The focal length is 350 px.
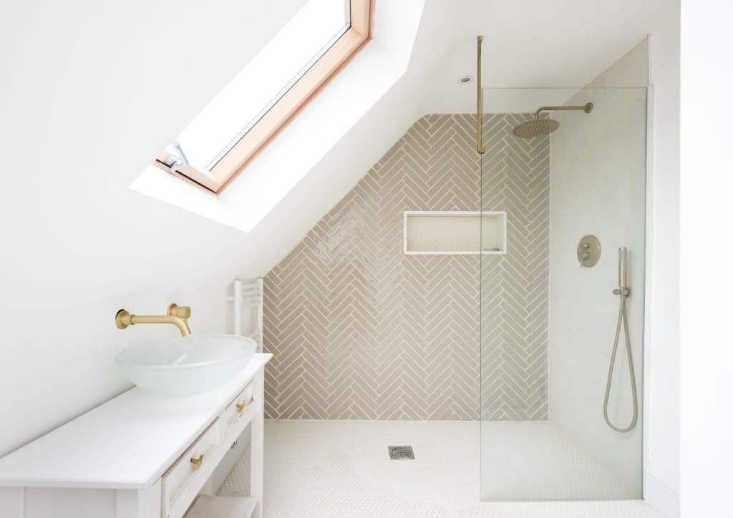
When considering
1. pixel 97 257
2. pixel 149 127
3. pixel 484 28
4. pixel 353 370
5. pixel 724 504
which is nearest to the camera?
pixel 724 504

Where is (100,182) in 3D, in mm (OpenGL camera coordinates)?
(-548, 157, -717)

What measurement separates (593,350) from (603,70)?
1.65 meters

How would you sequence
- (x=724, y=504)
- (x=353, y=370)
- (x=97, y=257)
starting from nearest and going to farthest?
(x=724, y=504)
(x=97, y=257)
(x=353, y=370)

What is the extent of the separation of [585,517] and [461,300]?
1415 mm

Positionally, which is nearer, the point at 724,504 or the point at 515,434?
the point at 724,504

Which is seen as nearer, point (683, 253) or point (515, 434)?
point (683, 253)

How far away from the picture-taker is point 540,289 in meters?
1.81

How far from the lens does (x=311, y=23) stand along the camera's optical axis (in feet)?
4.70

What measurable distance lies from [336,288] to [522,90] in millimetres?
1769

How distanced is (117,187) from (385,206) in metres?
2.07

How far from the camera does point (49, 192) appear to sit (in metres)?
0.64

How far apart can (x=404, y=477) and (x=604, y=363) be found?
124 cm

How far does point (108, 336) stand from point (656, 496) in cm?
251

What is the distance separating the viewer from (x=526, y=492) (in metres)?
1.79

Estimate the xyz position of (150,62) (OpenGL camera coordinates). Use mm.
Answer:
(-374, 341, -603)

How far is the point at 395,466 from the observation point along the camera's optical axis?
6.77ft

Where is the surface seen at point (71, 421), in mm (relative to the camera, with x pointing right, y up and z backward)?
(-832, -459, -980)

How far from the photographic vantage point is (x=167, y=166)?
47.1 inches

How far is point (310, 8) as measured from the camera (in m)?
1.39

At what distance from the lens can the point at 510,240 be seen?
185 centimetres

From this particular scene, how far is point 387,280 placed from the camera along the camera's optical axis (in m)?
2.70

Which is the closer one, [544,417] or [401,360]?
[544,417]
